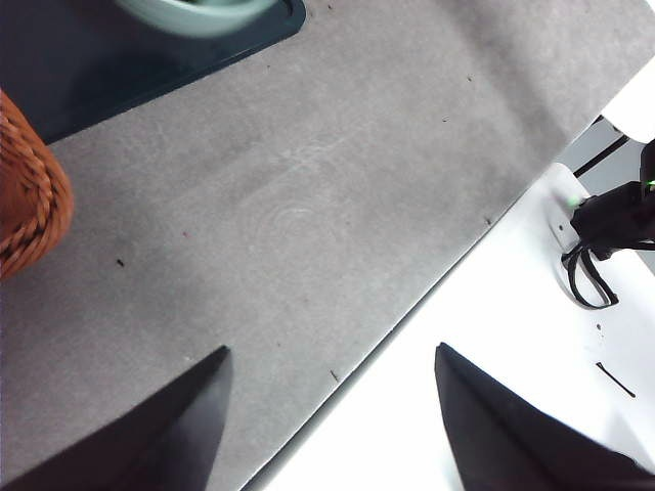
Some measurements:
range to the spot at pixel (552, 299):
44.9 centimeters
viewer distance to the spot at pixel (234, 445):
28.5 centimeters
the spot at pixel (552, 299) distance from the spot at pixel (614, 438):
13.8 centimeters
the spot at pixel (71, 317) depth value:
26.6 centimeters
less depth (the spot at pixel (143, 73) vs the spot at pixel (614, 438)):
the spot at pixel (143, 73)
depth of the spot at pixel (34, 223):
21.5 centimeters
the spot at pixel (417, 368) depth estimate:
35.9 centimeters
